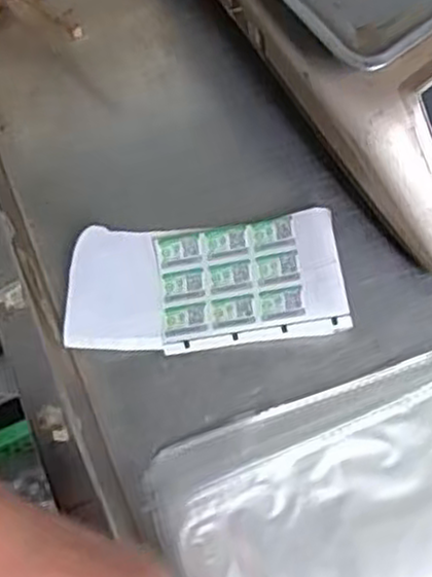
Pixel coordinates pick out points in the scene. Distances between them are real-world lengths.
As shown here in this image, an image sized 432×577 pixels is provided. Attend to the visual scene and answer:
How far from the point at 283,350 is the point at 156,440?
0.084 m

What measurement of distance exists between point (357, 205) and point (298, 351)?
9.7cm

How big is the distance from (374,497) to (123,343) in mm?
159

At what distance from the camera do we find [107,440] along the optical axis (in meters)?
0.446

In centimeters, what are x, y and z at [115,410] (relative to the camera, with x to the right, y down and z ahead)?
(-5.4, 6.7, 45.2)

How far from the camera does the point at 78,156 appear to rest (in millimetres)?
504

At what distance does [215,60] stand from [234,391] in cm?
22.0

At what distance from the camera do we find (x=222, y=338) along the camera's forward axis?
1.446 feet

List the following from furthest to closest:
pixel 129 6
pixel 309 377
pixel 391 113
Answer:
pixel 129 6 → pixel 309 377 → pixel 391 113

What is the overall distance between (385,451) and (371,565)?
0.183 ft

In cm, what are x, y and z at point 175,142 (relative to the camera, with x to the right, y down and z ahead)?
(-2.6, -9.5, 50.1)

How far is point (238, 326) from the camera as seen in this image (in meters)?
0.438

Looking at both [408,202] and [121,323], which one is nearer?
[408,202]

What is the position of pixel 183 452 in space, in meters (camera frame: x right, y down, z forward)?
(-0.016, 0.086, 0.430)

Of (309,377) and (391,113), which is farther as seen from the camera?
(309,377)

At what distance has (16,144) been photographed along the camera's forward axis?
0.509m

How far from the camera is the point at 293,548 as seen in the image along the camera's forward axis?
1.346 feet

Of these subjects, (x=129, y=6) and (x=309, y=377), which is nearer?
(x=309, y=377)

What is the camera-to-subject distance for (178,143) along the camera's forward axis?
0.501 metres

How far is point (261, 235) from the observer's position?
0.443 metres

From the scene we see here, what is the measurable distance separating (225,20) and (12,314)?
234 mm

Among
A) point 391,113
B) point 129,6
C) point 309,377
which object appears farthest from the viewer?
point 129,6

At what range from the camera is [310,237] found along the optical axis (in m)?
0.433
